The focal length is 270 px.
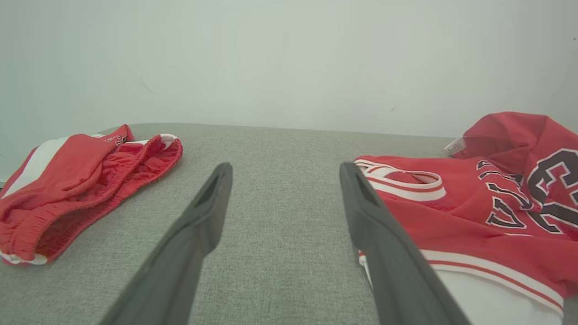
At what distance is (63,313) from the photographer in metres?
0.181

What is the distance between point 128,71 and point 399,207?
627 mm

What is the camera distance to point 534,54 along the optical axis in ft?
1.918

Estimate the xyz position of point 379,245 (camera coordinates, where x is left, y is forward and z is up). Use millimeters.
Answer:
(-25, 75, -23)

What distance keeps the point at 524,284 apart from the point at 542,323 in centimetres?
2.7

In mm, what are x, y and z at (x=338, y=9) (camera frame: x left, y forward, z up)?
(-101, 541, 312)

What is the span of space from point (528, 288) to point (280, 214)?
8.21 inches

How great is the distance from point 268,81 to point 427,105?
37.7cm

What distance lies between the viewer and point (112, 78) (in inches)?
23.26

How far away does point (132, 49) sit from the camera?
0.566 metres

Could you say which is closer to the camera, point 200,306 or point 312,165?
point 200,306

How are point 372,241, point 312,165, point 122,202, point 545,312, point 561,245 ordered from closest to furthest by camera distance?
point 372,241, point 545,312, point 561,245, point 122,202, point 312,165

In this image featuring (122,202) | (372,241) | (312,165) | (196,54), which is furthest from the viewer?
(196,54)

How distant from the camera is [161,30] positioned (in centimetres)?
55.1

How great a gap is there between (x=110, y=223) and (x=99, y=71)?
1.629 ft

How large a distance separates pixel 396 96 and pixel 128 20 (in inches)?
23.93

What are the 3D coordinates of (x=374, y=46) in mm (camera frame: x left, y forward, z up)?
(-184, 574, 250)

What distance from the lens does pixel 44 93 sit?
0.602m

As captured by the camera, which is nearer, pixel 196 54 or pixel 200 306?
pixel 200 306

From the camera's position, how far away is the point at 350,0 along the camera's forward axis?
53.4cm

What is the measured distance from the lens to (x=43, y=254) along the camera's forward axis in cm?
20.3

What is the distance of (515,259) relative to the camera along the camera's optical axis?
0.697 ft

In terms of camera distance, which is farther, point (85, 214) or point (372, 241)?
point (85, 214)
